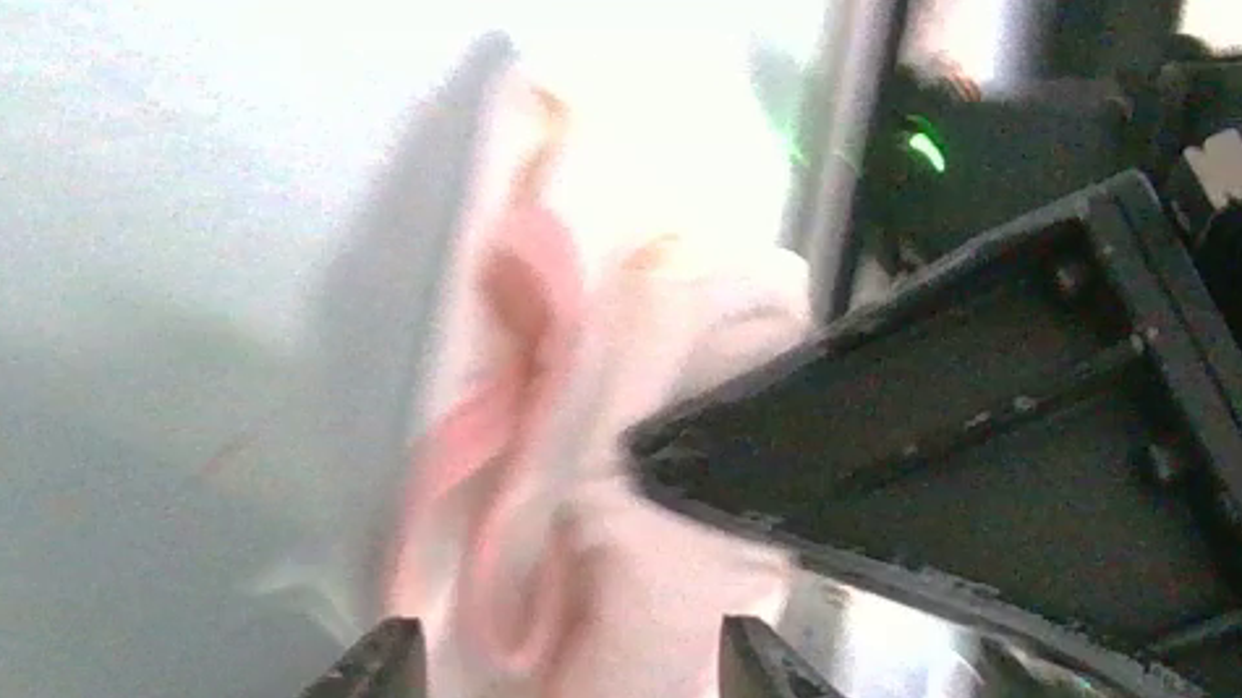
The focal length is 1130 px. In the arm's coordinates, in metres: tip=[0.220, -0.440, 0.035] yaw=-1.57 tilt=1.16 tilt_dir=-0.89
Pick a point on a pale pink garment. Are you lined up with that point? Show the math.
Pale pink garment: at (584, 244)
Going straight down, the gripper lands at: (414, 612)
Gap right in the image ~ 0.040 m
Gap up in the image ~ 0.050 m
Image right, in the arm's axes = (cos(yaw), sin(yaw)) = (cos(-1.57), sin(-1.57)) = (0.001, -1.000)
Image up, in the arm's axes = (-sin(yaw), cos(yaw)) = (1.000, 0.001)
Move = gap right * image right + gap up * image up = 0.040 * (0.001, -1.000) + 0.050 * (1.000, 0.001) = (0.050, -0.040) m
Goal = tip + move = (0.220, -0.440) + (0.050, -0.040) = (0.270, -0.480) m
Distance to move = sqrt(0.050**2 + (-0.040)**2) = 0.064 m
Lined up (within 0.02 m)? 0.064 >= 0.02, so no
